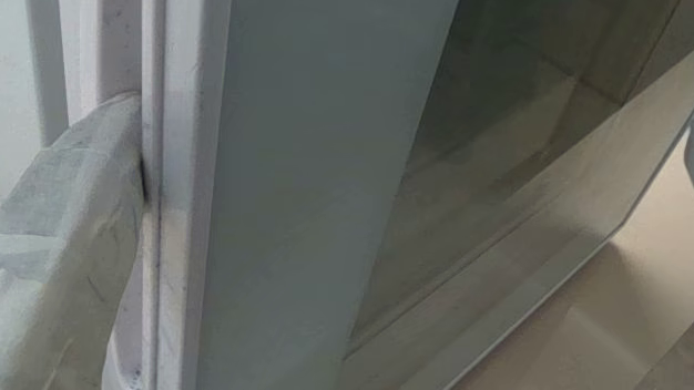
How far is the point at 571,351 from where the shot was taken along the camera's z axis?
1.457 ft

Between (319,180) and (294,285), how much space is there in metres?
0.032

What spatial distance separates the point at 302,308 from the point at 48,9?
3.62 inches

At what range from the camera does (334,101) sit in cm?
14.2

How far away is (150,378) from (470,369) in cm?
27.5

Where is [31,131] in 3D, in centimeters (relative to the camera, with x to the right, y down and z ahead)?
(-7.3, -1.5, 16.8)

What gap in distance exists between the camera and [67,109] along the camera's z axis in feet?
0.526

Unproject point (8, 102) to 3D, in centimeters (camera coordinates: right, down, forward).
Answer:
(-8.0, -2.2, 17.2)

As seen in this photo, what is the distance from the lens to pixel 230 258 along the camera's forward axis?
0.497 ft

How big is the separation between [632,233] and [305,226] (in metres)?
0.429

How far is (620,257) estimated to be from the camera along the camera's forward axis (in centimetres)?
51.0

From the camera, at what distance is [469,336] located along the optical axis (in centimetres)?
39.6

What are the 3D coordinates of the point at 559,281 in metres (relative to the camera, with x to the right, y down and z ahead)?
(0.140, 0.057, 0.471)

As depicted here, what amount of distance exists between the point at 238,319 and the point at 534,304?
318 mm

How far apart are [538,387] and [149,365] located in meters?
0.305

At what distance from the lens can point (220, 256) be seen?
14.8cm

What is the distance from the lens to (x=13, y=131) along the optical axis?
6.99 inches

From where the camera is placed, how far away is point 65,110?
16.1cm
